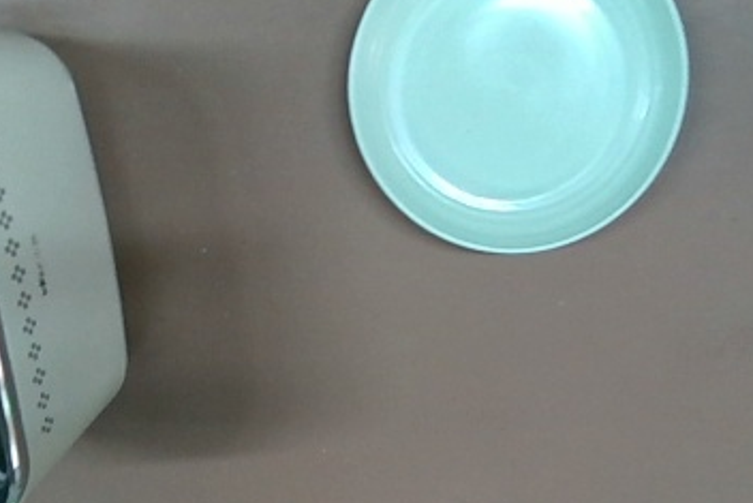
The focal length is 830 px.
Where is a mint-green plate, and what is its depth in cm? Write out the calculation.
Position in the image: (518, 63)
Edges: (349, 79), (687, 79)
Apparent span = 687 - 349 = 338 px
True span: about 19.9 cm
Distance = focal length * true span / apparent span = 830 * 19.9 / 338 = 48.9 cm
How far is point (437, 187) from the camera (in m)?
0.518
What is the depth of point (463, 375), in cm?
56.2
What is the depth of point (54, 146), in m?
0.456
